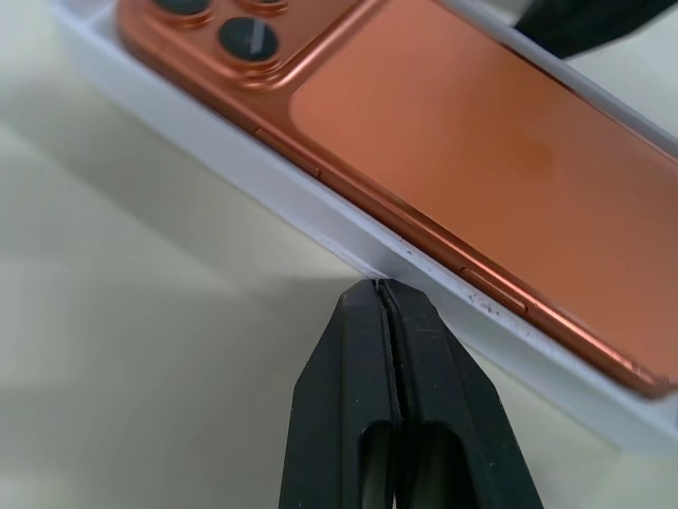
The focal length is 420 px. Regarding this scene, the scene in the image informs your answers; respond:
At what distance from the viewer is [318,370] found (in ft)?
0.208

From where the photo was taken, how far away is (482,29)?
125mm

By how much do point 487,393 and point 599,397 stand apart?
4.7cm

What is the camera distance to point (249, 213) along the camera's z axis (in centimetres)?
10.1

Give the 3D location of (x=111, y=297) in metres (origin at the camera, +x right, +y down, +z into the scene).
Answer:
(-0.048, 0.009, 0.087)

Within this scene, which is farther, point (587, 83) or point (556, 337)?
point (587, 83)

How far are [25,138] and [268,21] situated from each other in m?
0.061

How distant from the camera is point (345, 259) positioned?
10.1 centimetres

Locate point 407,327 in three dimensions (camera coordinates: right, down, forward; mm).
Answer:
(12, 12, 71)

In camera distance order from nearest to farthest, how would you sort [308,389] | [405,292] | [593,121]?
[308,389] → [405,292] → [593,121]

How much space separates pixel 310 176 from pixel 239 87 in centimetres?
2.5

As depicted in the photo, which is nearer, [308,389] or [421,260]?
[308,389]

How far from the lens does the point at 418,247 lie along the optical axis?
9.1 centimetres

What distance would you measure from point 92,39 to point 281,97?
43 millimetres

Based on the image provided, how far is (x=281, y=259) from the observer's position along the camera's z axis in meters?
0.098

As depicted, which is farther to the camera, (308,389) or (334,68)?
(334,68)

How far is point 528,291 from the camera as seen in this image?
89 mm

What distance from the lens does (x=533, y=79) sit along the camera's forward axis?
0.405ft

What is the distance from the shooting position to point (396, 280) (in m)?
0.094

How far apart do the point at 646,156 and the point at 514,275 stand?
0.234ft

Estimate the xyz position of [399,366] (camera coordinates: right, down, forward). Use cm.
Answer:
(0.9, 1.7, 6.5)

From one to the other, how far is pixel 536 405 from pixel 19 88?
0.143 meters

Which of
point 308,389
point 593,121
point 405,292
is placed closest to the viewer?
point 308,389
